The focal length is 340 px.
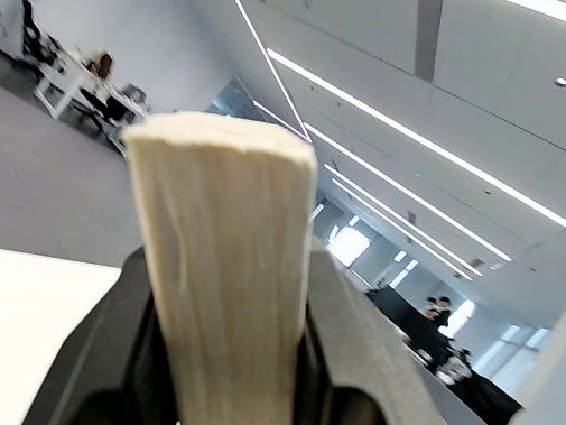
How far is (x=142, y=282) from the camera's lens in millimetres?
64

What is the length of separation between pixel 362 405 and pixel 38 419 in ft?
0.168

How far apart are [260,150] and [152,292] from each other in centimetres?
3.4

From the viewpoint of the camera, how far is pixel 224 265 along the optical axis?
56 mm

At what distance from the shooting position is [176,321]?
0.192 ft

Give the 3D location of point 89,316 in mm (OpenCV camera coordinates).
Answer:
(-35, 19, 58)

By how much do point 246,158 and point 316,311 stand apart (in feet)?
0.099

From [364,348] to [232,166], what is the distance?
0.123ft

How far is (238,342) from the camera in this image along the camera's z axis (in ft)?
0.196

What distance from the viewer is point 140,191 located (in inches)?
2.14

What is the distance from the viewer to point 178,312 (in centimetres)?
5.8

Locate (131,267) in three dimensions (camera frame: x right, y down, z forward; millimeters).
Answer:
(-31, 11, 68)

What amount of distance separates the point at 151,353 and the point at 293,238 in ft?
0.106

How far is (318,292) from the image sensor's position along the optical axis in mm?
66

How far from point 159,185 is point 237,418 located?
48 millimetres

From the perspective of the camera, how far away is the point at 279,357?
0.061 meters

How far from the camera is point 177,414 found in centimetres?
6.7

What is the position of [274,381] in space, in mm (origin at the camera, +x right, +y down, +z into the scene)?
(-2, 32, 63)
